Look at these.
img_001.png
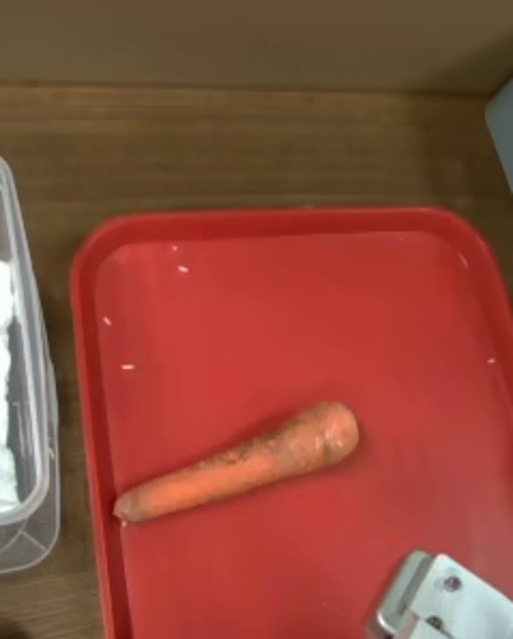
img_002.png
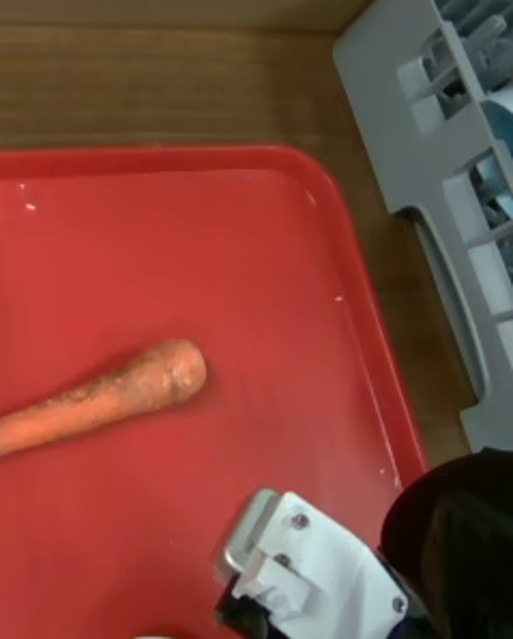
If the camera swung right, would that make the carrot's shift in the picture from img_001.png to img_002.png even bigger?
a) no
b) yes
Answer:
b) yes
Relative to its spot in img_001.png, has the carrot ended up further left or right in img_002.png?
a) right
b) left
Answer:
b) left
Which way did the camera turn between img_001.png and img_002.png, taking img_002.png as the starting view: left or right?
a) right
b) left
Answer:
b) left
